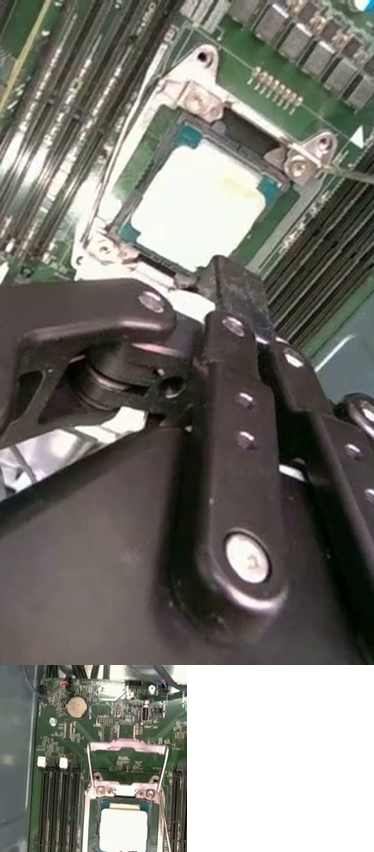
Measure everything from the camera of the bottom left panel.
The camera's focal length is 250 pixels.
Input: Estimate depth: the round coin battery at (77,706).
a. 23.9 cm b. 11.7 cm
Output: a
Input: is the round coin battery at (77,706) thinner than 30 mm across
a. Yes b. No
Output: a
